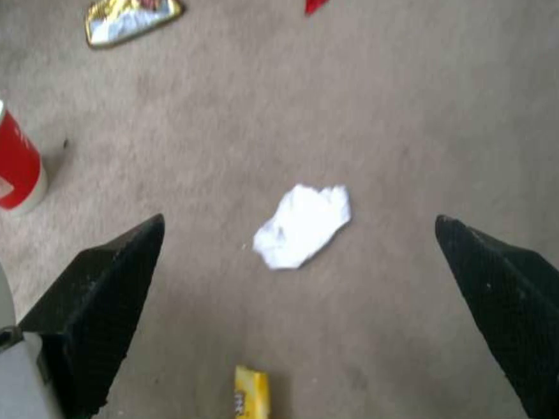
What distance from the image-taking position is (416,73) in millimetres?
419

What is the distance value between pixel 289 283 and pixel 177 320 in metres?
0.141

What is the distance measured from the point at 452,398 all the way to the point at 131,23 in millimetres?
666

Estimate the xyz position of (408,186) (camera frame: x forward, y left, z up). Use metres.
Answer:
(0.366, -0.150, 0.020)

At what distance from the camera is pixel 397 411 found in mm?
291

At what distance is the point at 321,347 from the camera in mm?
324

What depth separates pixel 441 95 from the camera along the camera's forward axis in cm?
39.9

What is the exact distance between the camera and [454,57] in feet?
1.361

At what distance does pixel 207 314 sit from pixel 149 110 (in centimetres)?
28.8

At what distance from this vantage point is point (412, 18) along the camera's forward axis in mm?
453

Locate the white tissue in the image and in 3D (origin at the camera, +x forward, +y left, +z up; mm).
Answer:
(302, 225), at (371, -27, -15)

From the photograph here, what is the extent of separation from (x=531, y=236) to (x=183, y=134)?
1.458ft

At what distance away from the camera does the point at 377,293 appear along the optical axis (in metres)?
0.331

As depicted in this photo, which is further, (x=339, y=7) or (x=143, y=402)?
(x=339, y=7)

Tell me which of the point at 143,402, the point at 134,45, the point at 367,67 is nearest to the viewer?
the point at 143,402

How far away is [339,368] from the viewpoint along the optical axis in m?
0.313

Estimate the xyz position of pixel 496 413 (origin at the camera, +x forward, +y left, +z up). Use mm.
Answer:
(278, -195, -138)

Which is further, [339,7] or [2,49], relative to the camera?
[2,49]
